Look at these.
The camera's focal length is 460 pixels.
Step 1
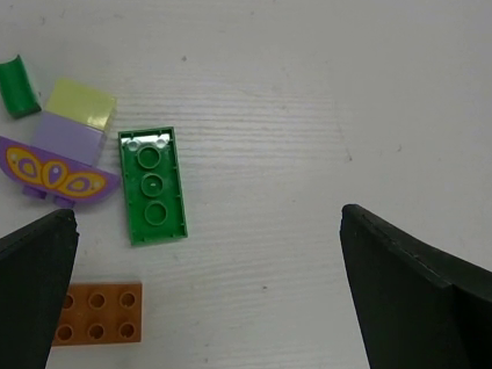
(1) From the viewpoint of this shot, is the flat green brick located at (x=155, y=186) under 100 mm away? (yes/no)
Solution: No.
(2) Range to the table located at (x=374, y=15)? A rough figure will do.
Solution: ~317 mm.
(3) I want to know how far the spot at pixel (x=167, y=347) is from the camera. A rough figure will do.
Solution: ~264 mm.
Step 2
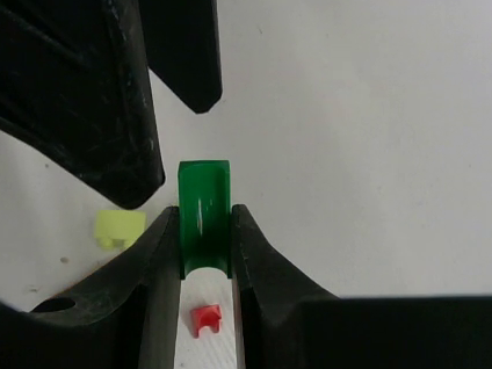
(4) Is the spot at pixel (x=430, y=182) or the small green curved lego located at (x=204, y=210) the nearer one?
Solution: The small green curved lego located at (x=204, y=210).
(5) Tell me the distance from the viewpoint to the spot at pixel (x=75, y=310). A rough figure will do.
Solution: ~70 mm.
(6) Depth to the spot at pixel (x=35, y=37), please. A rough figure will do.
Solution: ~87 mm.
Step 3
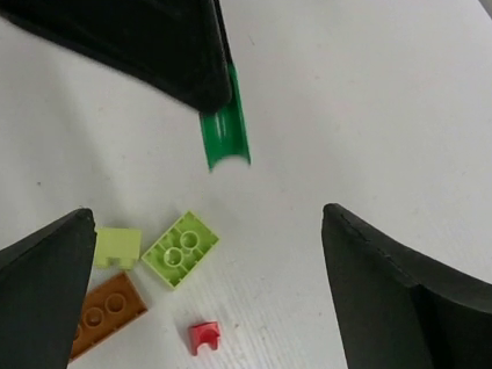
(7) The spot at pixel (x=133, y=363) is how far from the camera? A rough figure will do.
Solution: ~306 mm.
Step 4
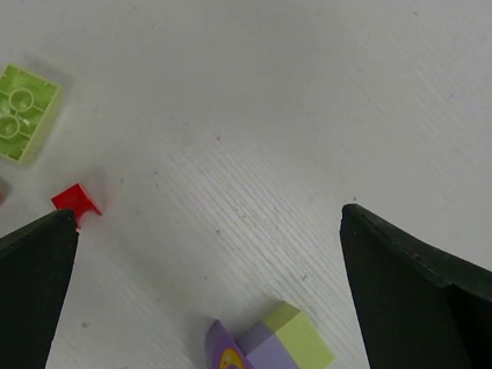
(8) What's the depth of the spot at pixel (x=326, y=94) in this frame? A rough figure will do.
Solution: ~299 mm.
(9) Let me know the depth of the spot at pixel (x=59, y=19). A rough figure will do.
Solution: ~267 mm.
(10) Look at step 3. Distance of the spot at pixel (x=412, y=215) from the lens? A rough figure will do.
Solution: ~393 mm.
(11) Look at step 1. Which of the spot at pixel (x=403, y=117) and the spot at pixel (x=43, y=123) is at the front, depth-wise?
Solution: The spot at pixel (x=43, y=123).
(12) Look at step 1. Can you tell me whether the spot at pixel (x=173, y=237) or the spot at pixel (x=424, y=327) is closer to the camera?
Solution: The spot at pixel (x=424, y=327).
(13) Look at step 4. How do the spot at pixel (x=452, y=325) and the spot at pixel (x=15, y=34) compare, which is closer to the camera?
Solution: The spot at pixel (x=452, y=325).
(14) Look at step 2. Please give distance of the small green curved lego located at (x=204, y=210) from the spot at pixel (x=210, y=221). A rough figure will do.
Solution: ~4 mm.
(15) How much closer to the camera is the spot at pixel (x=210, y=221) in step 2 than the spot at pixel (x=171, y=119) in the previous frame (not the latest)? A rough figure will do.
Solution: 220 mm.
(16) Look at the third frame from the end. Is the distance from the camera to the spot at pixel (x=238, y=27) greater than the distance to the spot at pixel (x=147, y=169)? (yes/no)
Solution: Yes.
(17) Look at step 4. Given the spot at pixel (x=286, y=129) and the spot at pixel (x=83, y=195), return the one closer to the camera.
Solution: The spot at pixel (x=83, y=195).
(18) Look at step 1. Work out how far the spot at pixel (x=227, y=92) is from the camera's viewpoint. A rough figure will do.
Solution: ~285 mm.
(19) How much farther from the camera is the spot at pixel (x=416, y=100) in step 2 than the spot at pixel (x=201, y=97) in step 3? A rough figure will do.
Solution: 275 mm.
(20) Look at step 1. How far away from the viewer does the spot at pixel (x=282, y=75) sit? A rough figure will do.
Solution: ~295 mm.
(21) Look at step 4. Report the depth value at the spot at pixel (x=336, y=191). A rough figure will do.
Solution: ~294 mm.
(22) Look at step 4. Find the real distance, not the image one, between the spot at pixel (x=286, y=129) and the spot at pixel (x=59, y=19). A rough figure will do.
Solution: ~155 mm.
